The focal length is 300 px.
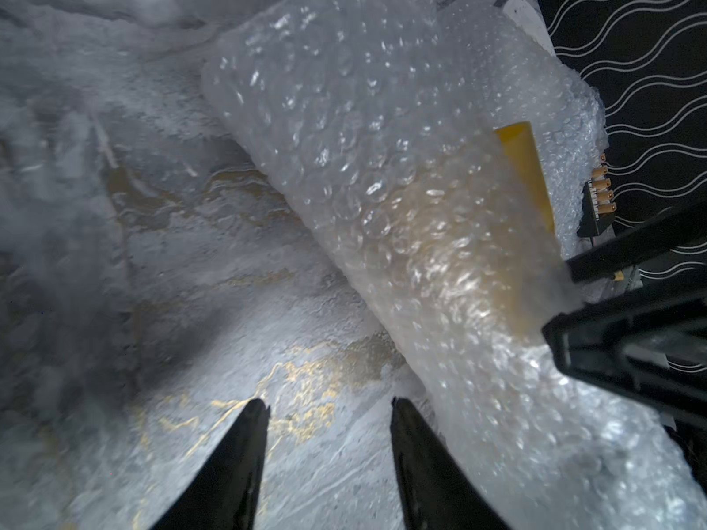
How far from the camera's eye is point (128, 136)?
0.391 ft

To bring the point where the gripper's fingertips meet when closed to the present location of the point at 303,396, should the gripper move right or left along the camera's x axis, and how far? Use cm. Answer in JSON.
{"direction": "left", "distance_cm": 2.0}

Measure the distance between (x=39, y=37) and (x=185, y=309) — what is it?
11.5 cm

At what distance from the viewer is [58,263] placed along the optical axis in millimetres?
105

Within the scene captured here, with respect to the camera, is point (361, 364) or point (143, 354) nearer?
point (143, 354)

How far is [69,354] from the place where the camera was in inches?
4.19

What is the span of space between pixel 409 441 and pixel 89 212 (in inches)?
5.48

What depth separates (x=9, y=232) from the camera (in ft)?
0.321

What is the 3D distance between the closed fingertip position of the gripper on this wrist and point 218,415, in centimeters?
7.1

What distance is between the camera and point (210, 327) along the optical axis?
135 millimetres

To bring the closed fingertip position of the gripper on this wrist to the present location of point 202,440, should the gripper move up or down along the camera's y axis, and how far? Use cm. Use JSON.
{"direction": "down", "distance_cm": 2.7}

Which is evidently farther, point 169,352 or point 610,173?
point 610,173

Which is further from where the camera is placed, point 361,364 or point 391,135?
point 361,364

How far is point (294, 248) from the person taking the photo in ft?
0.529

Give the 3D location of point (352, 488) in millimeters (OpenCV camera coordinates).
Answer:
(-1, 120, 175)

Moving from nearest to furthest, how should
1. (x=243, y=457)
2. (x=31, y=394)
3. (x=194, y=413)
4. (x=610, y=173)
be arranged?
(x=243, y=457) < (x=31, y=394) < (x=194, y=413) < (x=610, y=173)

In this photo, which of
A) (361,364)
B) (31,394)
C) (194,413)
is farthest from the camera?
(361,364)

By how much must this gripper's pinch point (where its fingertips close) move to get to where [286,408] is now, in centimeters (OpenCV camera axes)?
(-2.9, 2.3, 5.8)

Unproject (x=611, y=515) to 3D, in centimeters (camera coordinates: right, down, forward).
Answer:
(11.6, 10.6, 14.7)

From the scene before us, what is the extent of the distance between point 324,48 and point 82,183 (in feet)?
0.349

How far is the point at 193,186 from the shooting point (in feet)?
0.436

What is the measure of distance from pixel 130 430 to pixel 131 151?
0.358ft

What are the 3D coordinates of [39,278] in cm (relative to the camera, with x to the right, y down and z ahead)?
(-11.6, 0.5, 10.2)

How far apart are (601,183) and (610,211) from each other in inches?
1.29

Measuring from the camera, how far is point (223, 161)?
0.462 ft

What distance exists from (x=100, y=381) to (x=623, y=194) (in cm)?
61.1

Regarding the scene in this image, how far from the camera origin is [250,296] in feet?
0.480
